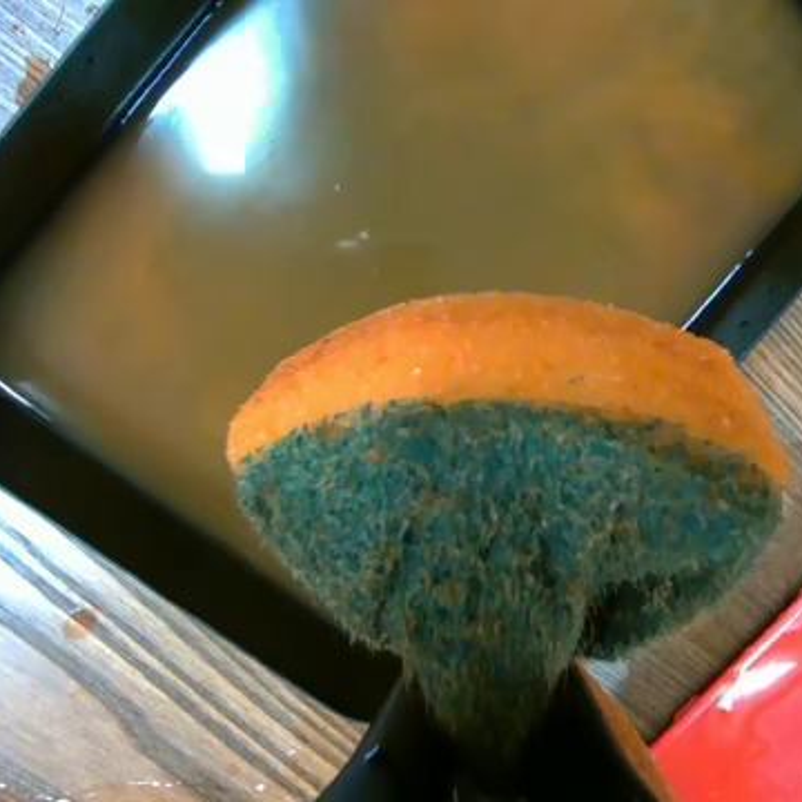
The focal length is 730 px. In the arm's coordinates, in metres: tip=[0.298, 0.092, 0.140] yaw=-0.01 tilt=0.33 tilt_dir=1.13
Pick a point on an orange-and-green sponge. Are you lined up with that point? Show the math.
Orange-and-green sponge: pixel (506, 482)
Where the gripper would land: (428, 433)
Offset right in the image ≈ -0.001 m
Offset up in the image ≈ 0.030 m (as if seen from straight overhead; perspective puts the point's pixel below the landing spot)
Image right, in the arm's axes = (cos(yaw), sin(yaw)) = (cos(-0.01), sin(-0.01)) = (1.000, -0.010)
Image up, in the arm's axes = (-sin(yaw), cos(yaw)) = (0.010, 1.000)
Move = offset right × image right + offset up × image up = -0.001 × (1.000, -0.010) + 0.030 × (0.010, 1.000) = (-0.001, 0.030) m
New position = tip + move = (0.298, 0.092) + (-0.001, 0.030) = (0.297, 0.122) m
Distance to move = √((-0.001)² + 0.030²) = 0.030 m
Lined up (within 0.02 m)? 0.030 ≥ 0.02, so no
